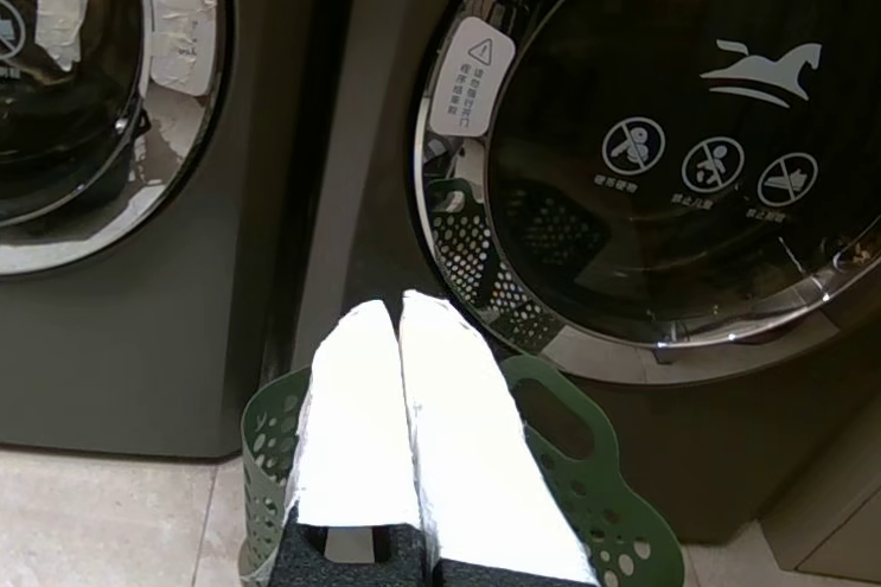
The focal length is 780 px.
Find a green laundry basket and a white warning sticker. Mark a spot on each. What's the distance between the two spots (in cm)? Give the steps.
Green laundry basket: at (621, 529), depth ~ 75.7 cm
White warning sticker: at (479, 51), depth ~ 63.7 cm
Gap across the image ~ 45.1 cm
Depth gap = 75.7 - 63.7 = 12.0 cm
Total distance = sqrt(gap across the image**2 + depth gap**2) = sqrt(45.1**2 + 12.0**2) = 46.7 cm
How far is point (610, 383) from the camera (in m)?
0.86
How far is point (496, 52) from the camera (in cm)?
63.8
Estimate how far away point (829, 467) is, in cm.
101.5
